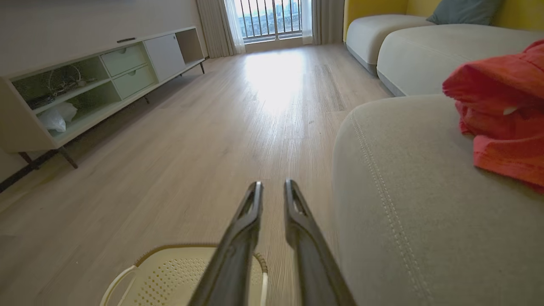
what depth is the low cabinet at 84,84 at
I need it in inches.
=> ~47.9 inches
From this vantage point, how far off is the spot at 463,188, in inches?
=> ~8.9 inches
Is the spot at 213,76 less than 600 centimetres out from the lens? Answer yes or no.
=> Yes
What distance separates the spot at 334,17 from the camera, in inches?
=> ~116.1 inches
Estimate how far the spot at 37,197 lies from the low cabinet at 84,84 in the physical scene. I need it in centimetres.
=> ~66.5 centimetres
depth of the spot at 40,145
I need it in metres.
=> ~0.984 metres
